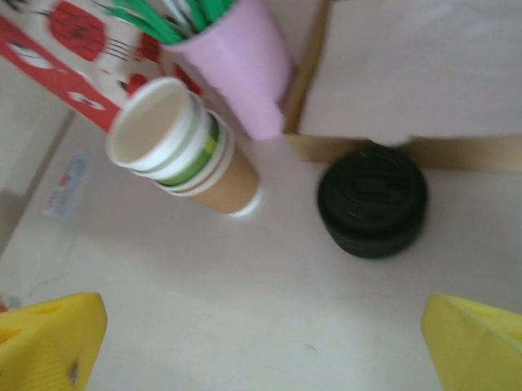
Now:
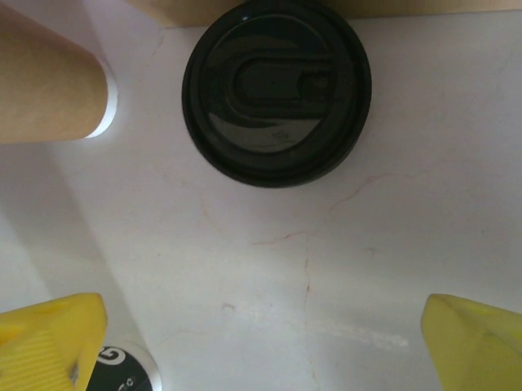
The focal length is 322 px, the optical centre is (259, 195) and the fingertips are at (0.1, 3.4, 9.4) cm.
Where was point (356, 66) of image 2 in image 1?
[418, 180]
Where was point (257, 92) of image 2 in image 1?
[362, 188]
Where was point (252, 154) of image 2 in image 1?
[354, 218]
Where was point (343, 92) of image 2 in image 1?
[411, 193]
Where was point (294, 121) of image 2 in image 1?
[382, 205]
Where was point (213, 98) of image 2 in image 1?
[338, 189]
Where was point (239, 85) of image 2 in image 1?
[353, 185]
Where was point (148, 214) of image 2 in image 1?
[262, 271]
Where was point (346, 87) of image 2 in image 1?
[413, 191]
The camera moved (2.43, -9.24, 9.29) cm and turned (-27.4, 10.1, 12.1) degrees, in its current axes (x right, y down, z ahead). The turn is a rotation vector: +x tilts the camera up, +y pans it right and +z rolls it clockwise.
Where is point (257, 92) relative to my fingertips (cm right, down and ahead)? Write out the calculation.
Same point in image 1: (362, 188)
Lens distortion: small
Without the rotation = (362, 188) rotated by (27.4, -10.1, -12.1) degrees = (290, 5)
Shift in y = 5 - 92 = -87 px
Pixels from centre = 5 - 195 = -190 px
Depth = (focal length · move down - pixels from centre · move ahead) / shift = (322 · (-9.24) - (-190) · 9.29) / (-87) = (-2975.28 - (-1765.1)) / (-87) = -1210.18 / (-87) = 13.9 cm
Right of the camera = (x - centre x) · depth / focal length = (257 - 259) · 13.9 / 322 = -0.1 cm
Down from the camera = (y - centre y) · depth / focal length = (92 - 195) · 13.9 / 322 = -4.4 cm
Offset = (right, down, depth) - fingertips = (-0.1, -4.4, 13.9) - (0.1, 3.4, 9.4) = (-0.2, -7.8, 4.5) cm
Between the fingers? no
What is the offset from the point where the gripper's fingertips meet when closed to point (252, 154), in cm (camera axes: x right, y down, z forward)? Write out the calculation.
Same point in image 1: (354, 218)
Lens distortion: small
Without the rotation = (354, 218) rotated by (27.4, -10.1, -12.1) degrees = (286, 43)
Shift in y = 43 - 154 = -111 px
Pixels from centre = 43 - 195 = -152 px
Depth = (focal length · move down - pixels from centre · move ahead) / shift = (322 · (-9.24) - (-152) · 9.29) / (-111) = (-2975.28 - (-1412.08)) / (-111) = -1563.2 / (-111) = 14.1 cm
Right of the camera = (x - centre x) · depth / focal length = (252 - 259) · 14.1 / 322 = -0.3 cm
Down from the camera = (y - centre y) · depth / focal length = (154 - 195) · 14.1 / 322 = -1.8 cm
Offset = (right, down, depth) - fingertips = (-0.3, -1.8, 14.1) - (0.1, 3.4, 9.4) = (-0.4, -5.2, 4.7) cm
Between the fingers? no
